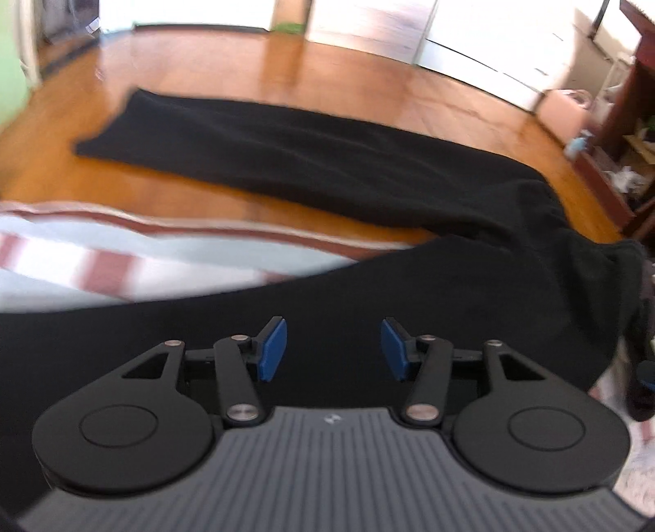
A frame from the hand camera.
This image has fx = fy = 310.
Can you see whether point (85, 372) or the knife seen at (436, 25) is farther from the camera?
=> no knife in view
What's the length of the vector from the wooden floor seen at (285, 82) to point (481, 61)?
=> about 991 millimeters
